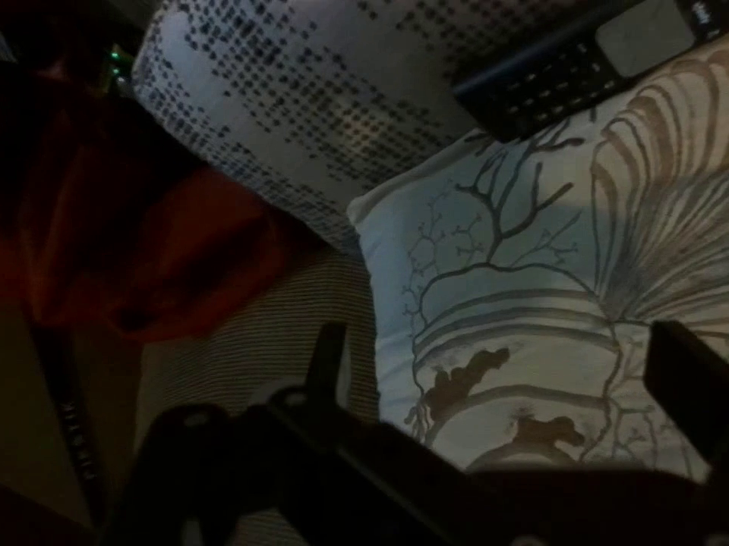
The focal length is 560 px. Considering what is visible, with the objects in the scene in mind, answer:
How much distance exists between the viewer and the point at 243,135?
401mm

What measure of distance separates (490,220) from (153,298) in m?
0.493

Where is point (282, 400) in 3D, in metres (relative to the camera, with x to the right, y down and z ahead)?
(-0.017, 0.026, 0.115)

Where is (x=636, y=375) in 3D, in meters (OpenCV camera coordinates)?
(0.119, 0.045, 0.236)

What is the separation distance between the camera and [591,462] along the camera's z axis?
240mm

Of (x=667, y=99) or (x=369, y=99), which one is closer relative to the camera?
(x=667, y=99)

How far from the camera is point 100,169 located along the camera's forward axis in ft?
2.103

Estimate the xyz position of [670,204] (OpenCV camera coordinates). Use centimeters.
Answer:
(14.2, -3.2, 25.1)

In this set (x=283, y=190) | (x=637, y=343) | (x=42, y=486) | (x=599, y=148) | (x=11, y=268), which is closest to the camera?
(x=637, y=343)

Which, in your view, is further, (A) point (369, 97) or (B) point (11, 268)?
(B) point (11, 268)

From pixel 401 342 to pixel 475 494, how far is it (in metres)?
0.279

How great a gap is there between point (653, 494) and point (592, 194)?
0.220 metres

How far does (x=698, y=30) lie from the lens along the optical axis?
24.9cm

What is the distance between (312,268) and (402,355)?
0.915ft

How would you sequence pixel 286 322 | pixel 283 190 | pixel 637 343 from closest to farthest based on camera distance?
pixel 637 343 → pixel 283 190 → pixel 286 322

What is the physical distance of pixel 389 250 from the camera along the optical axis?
397 mm

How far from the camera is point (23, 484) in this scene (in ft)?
2.682

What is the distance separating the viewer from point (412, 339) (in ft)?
1.133

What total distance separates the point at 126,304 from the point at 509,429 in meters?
0.549

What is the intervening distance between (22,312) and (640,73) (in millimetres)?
798

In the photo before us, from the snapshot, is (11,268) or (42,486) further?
(42,486)

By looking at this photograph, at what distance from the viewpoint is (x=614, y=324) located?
0.250 m

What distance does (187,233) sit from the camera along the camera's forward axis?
63.3cm
